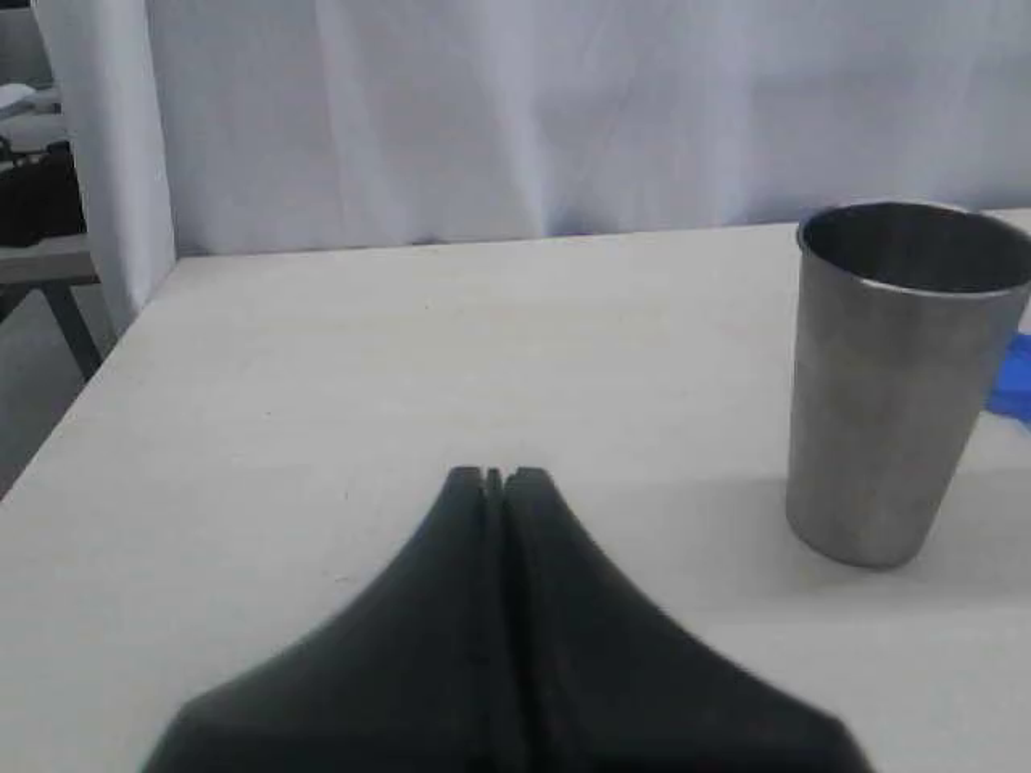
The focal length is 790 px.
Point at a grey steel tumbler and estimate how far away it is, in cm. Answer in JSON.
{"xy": [894, 379], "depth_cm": 30.0}
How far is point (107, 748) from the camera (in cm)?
30.5
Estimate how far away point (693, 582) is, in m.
0.356
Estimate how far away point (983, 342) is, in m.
0.288
